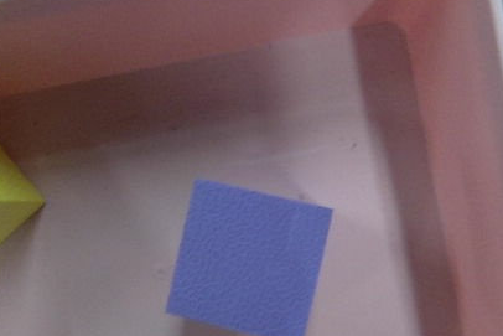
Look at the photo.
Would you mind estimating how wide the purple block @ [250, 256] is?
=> I'd estimate 60 millimeters.
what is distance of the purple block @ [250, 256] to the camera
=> It's 246 millimeters away.
